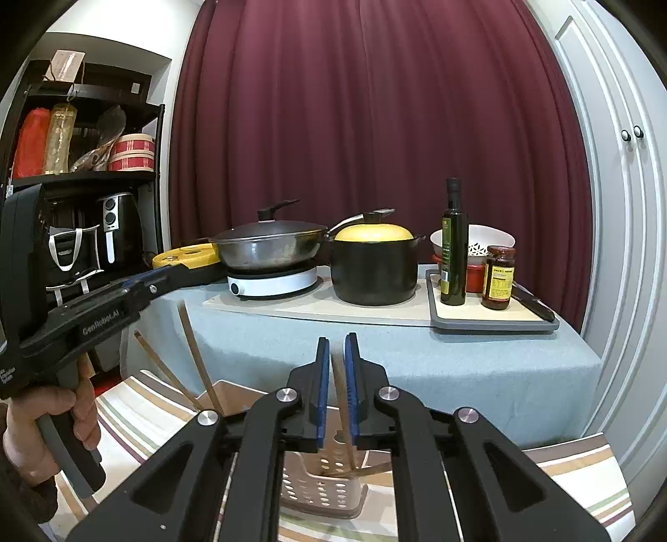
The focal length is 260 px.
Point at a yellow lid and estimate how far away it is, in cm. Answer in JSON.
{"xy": [359, 232], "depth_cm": 55.6}
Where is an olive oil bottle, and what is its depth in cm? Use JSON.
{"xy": [455, 221], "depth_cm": 47.0}
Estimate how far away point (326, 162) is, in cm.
89.4
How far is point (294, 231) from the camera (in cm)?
59.1
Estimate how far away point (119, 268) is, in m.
0.747
